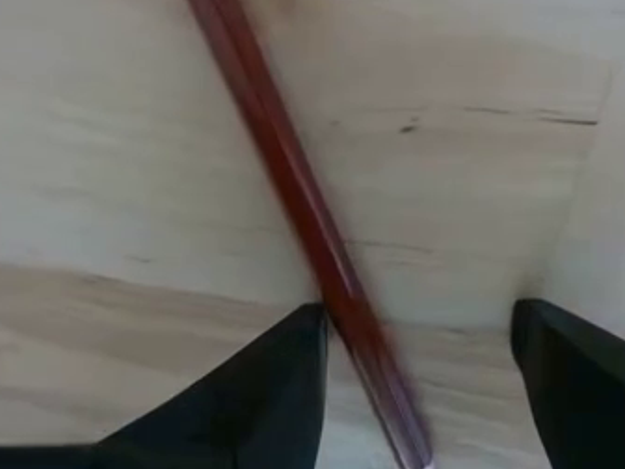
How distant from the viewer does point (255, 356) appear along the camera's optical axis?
0.082 m

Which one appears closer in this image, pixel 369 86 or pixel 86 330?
pixel 369 86

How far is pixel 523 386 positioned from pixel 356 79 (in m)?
0.059

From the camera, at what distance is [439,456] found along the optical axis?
11.0cm

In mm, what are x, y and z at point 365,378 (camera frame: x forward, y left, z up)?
(106, -10, -25)

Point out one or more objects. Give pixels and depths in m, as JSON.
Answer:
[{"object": "pencil", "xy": [266, 142], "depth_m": 0.093}]

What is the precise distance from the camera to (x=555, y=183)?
0.290 ft

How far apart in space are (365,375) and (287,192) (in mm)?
35

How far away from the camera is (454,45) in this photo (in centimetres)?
8.4

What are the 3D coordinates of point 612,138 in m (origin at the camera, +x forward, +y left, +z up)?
(0.085, -0.044, 0.014)

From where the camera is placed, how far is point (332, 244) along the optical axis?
0.320 ft

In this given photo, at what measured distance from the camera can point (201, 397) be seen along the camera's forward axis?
7.1 cm

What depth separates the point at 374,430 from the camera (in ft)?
0.361

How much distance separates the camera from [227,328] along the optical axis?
0.107 m

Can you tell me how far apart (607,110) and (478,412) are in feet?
0.182

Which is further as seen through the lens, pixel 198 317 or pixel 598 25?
pixel 198 317
